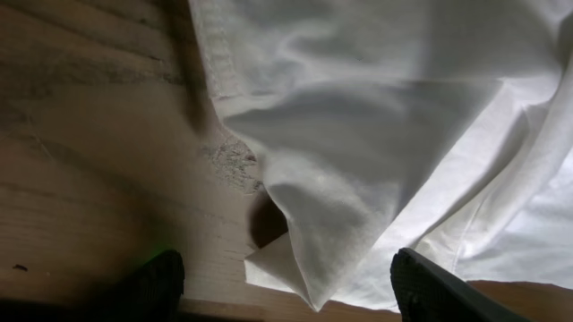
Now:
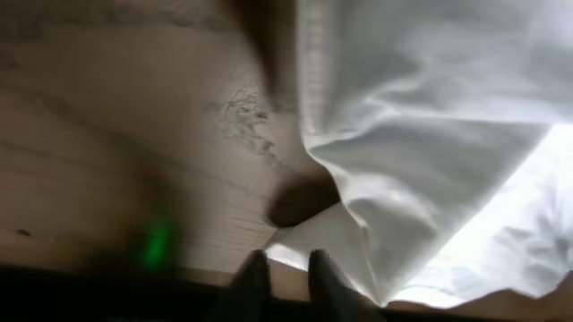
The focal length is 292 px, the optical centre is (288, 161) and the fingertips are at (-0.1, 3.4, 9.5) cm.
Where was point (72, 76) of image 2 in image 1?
[76, 127]
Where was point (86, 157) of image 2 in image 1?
[86, 197]
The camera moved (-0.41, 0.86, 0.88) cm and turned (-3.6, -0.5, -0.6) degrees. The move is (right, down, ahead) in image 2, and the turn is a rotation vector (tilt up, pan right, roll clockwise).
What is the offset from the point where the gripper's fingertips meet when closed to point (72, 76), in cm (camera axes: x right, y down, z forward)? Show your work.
Same point in image 1: (76, 127)
Lens distortion: small
Corrected for the turn = (76, 127) rotated by (3.6, 0.5, 0.6) degrees = (78, 106)
Parallax in y = 106 - 76 = 30 px
Pixels from centre = 106 - 161 = -55 px
Depth = (focal length × move down - pixels from centre × move ahead) / parallax = (292 × 0.86 - (-55) × 0.88) / 30 = (251.12 - (-48.4)) / 30 = 299.52 / 30 = 10.0 cm
Right of the camera ≈ -7.5 cm
Down from the camera ≈ -3.0 cm
Offset = (right, down, depth) - fingertips = (-7.5, -3.0, 10.0) - (-0.1, 3.4, 9.5) = (-7.4, -6.4, 0.5) cm
Between the fingers? no
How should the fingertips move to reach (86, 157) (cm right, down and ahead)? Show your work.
Same point in image 1: (86, 197)
Lens distortion: small
Corrected for the turn = (86, 197) rotated by (3.6, 0.5, 0.6) degrees = (91, 176)
Parallax in y = 176 - 157 = 19 px
Pixels from centre = 176 - 161 = 15 px
Depth = (focal length × move down - pixels from centre × move ahead) / parallax = (292 × 0.86 - 15 × 0.88) / 19 = (251.12 - 13.2) / 19 = 237.92 / 19 = 12.5 cm
Right of the camera ≈ -8.8 cm
Down from the camera ≈ -0.2 cm
Offset = (right, down, depth) - fingertips = (-8.8, -0.2, 12.5) - (-0.1, 3.4, 9.5) = (-8.7, -3.6, 3.0) cm
Between the fingers? no
